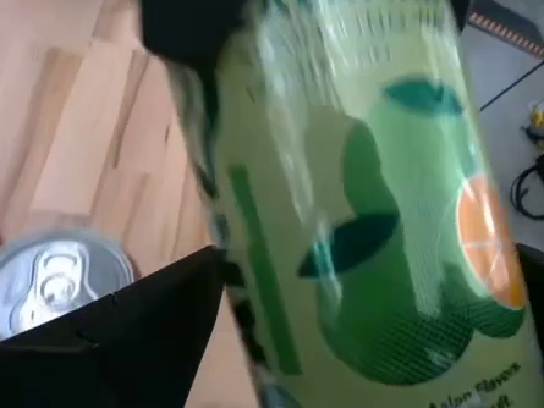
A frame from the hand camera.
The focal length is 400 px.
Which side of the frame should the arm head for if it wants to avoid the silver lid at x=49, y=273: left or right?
right
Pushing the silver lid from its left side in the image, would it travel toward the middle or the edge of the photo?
the middle
